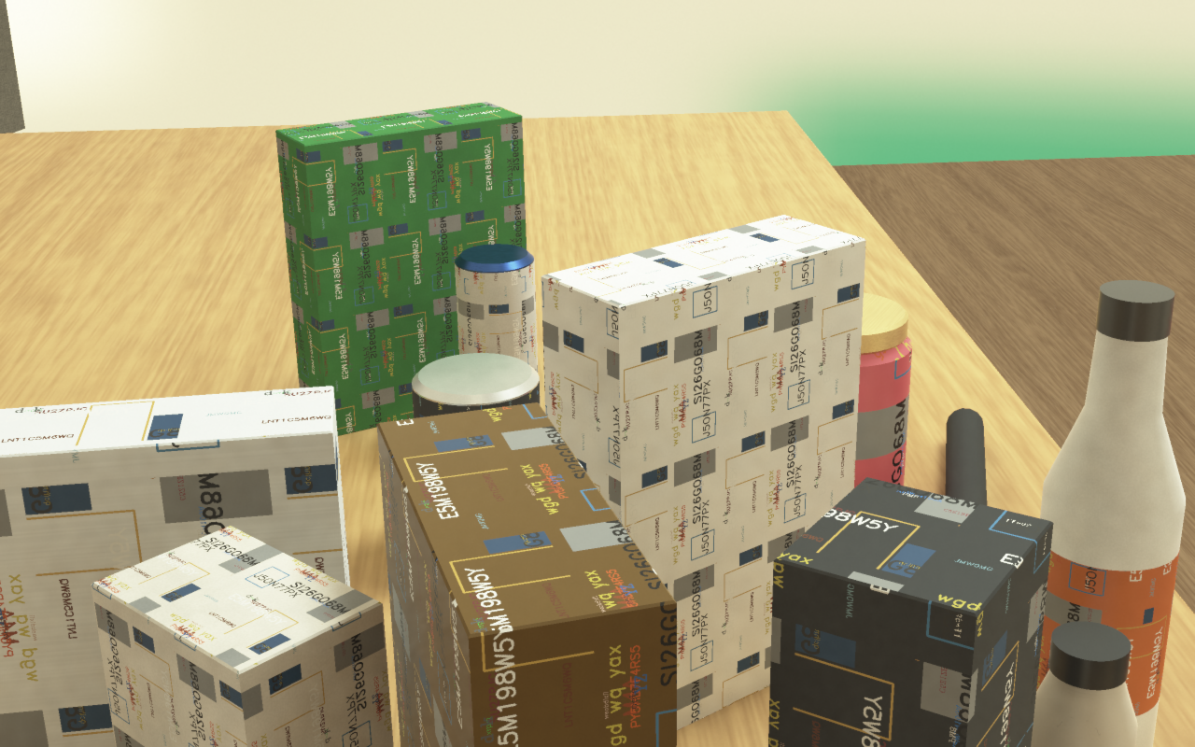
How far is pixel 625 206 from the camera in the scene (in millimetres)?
1645

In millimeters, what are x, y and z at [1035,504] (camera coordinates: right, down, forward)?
(275, 82, 987)

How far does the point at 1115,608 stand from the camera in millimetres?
679

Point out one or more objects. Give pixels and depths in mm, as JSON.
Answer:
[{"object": "bottle", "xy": [1119, 496], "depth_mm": 664}]

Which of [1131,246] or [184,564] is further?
[1131,246]

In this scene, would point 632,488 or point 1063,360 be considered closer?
point 632,488

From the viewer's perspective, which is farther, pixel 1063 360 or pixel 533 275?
pixel 1063 360

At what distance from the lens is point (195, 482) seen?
2.243ft

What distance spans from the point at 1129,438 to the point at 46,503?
1.518 feet

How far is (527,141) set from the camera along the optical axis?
192.8 centimetres

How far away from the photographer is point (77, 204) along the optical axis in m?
1.687

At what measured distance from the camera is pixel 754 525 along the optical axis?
75.7 cm

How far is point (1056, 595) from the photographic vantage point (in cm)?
69.2

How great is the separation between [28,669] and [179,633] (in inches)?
7.56

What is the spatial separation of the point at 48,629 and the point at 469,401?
26.9 centimetres

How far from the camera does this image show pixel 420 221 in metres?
1.083

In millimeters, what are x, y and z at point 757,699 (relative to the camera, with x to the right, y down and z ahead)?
(80, 164, 790)

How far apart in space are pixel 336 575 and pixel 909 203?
169.21 inches
